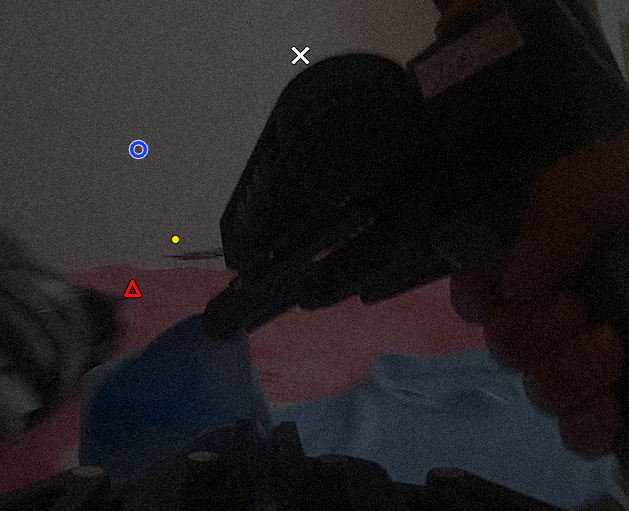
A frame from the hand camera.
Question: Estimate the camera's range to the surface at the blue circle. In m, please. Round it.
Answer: 1.5 m

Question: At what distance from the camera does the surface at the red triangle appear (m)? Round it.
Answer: 0.7 m

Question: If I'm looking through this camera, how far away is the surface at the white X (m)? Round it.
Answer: 1.6 m

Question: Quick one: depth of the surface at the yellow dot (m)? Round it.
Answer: 1.6 m

